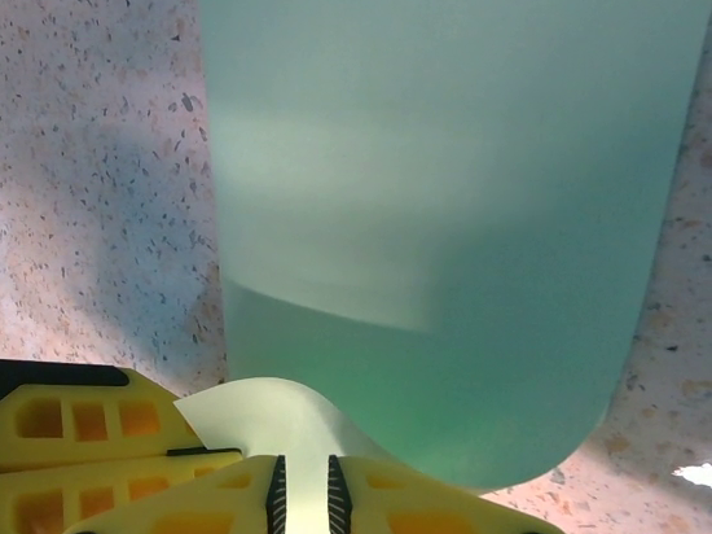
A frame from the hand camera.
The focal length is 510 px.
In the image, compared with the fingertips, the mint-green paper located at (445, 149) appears higher.
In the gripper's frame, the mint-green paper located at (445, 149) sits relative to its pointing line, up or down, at 2 inches up.
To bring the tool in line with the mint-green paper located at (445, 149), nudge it right.
